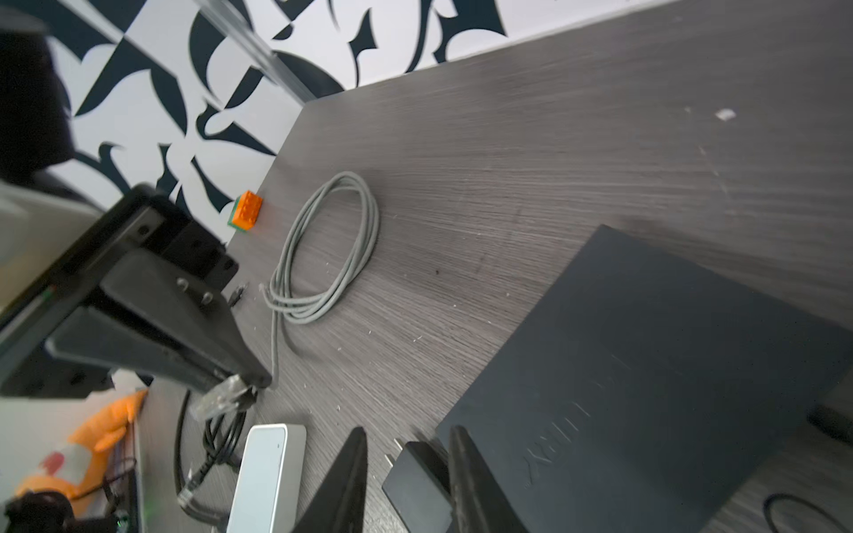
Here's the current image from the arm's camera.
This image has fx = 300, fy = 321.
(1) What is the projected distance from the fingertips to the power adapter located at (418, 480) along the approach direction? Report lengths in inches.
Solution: 1.9
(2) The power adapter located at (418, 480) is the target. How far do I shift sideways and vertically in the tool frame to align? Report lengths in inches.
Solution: 0.3 right; 4.1 down
